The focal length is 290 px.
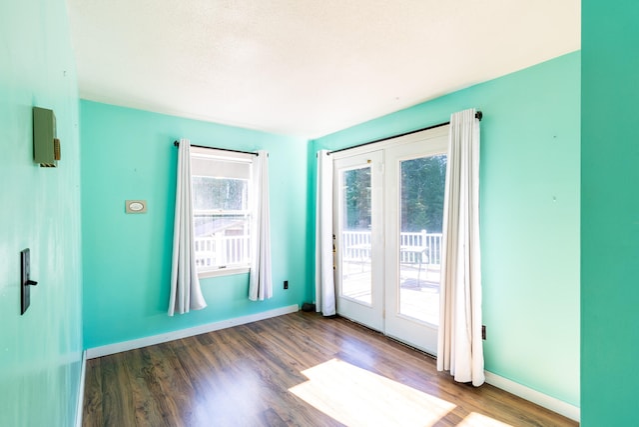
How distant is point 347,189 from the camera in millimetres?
3822

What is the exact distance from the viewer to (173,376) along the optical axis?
2.50 meters

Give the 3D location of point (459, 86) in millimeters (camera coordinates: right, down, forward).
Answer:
(1194, -1079, 2496)

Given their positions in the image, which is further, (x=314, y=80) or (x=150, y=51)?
(x=314, y=80)

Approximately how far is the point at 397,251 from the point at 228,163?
2.26 metres

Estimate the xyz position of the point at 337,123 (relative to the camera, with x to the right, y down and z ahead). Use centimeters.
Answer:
(23, -110, 358)

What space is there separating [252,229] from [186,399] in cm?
195

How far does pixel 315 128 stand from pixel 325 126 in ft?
0.52

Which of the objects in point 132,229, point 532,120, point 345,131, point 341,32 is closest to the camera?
point 341,32

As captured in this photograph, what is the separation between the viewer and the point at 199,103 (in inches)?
114

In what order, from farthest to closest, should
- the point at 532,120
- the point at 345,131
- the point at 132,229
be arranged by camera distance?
the point at 345,131
the point at 132,229
the point at 532,120

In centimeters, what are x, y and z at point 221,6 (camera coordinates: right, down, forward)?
(-52, -109, 154)

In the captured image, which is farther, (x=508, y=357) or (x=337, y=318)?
(x=337, y=318)

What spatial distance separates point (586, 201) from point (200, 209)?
3360 millimetres

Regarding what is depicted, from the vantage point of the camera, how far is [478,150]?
2344mm

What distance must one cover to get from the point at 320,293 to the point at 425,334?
1.52 meters

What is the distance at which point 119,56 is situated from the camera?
2.03 m

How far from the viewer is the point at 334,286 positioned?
3988mm

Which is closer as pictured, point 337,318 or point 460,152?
point 460,152

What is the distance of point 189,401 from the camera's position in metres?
2.18

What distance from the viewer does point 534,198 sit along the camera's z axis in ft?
7.01

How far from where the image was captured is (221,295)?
3.53 metres

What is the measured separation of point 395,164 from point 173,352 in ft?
9.76
